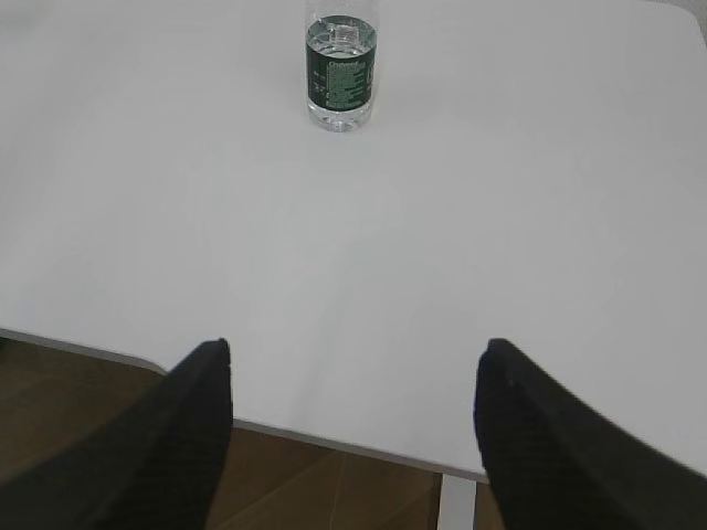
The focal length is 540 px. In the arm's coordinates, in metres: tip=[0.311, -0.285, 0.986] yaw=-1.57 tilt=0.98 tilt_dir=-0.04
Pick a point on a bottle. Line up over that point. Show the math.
Bottle: at (340, 72)
Spot straight below the gripper: (321, 495)
Offset right in the picture ~ 0.011 m
Offset up in the picture ~ 0.310 m
Picture right, in the arm's axes = (cos(yaw), sin(yaw)) = (cos(-1.57), sin(-1.57)) = (0.001, -1.000)
Picture up, in the arm's axes = (-sin(yaw), cos(yaw)) = (1.000, 0.001)
Move = offset right * picture right + offset up * picture up = 0.011 * (0.001, -1.000) + 0.310 * (1.000, 0.001) = (0.310, -0.011) m
Target = tip + move = (0.311, -0.285) + (0.310, -0.011) = (0.621, -0.296) m
Distance to move = sqrt(0.310**2 + (-0.011)**2) = 0.310 m
Lined up before moving (within 0.02 m)? 0.310 >= 0.02, so no
